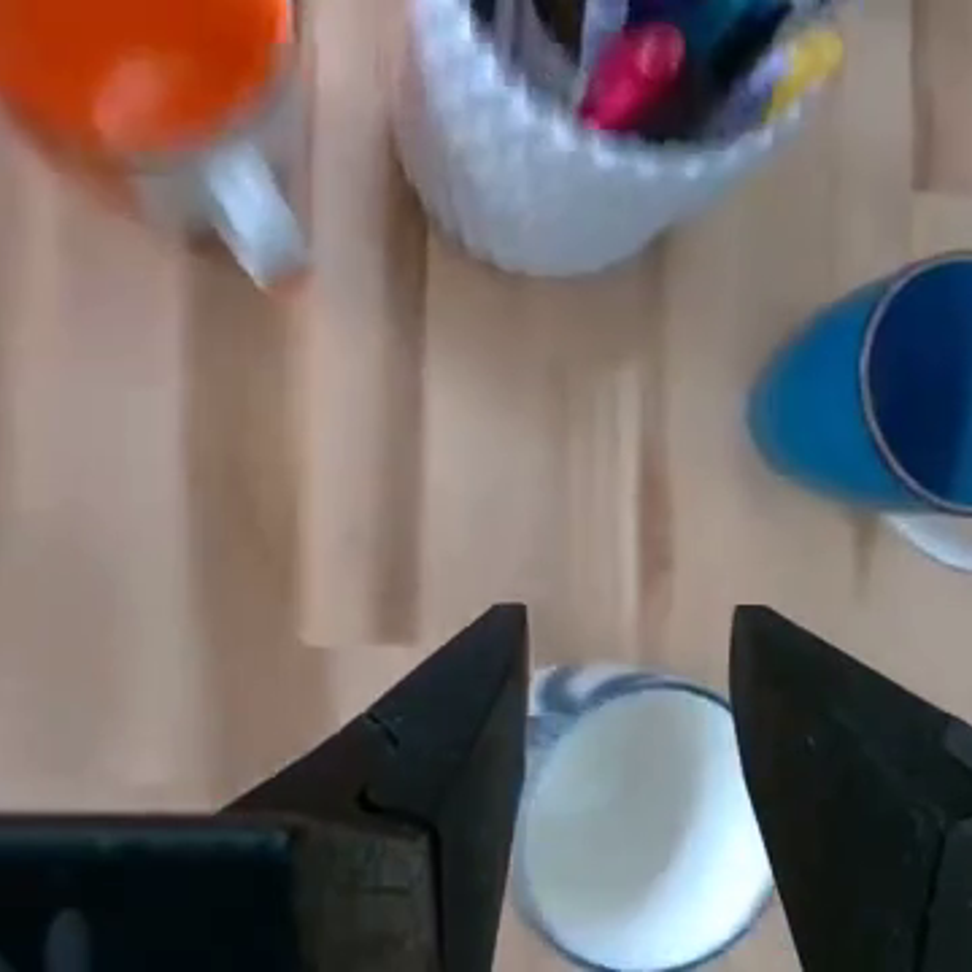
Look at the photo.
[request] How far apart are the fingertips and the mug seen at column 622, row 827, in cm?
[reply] 15.5
